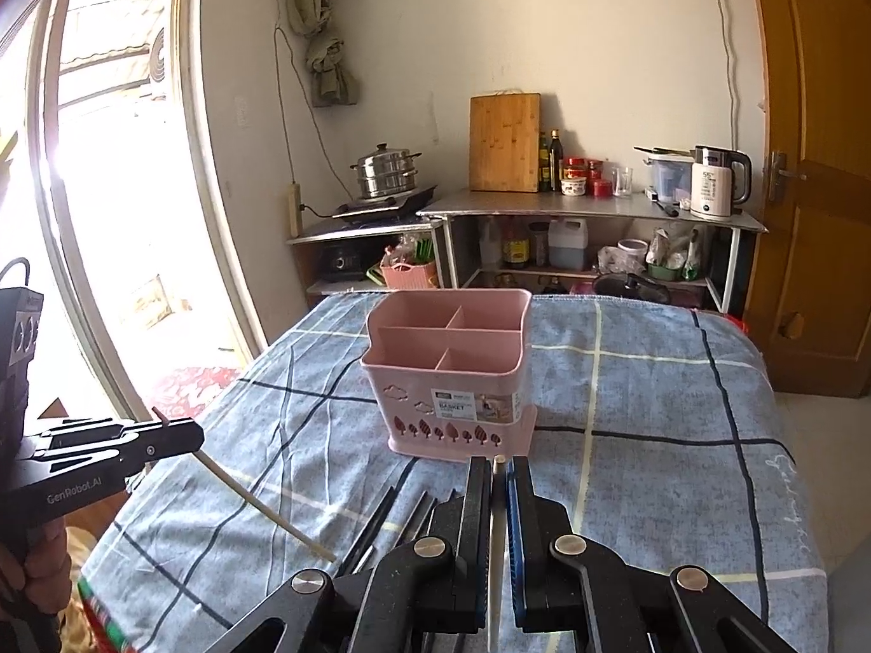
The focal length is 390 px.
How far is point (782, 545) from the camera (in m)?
0.242
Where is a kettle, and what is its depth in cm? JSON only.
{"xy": [713, 189], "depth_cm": 98.6}
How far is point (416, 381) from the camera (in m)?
0.337
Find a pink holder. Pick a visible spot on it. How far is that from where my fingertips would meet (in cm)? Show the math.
Where the fingertips would meet: at (497, 479), depth: about 12.9 cm
Pink holder: at (459, 390), depth: about 33.1 cm
Forward = object depth - fingertip depth = 33.1 - 12.9 = 20.2 cm
Right of the fingertips: about -3.0 cm
Down from the fingertips: about -2.0 cm
Straight-line distance = sqrt(forward^2 + right^2 + down^2) = sqrt(20.2^2 + (-3.0)^2 + (-2.0)^2) = 20.5 cm
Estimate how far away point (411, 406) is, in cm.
36.0
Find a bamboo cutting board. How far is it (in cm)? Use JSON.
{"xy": [505, 120], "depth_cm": 139.6}
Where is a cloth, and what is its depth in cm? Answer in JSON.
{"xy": [657, 442], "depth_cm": 37.3}
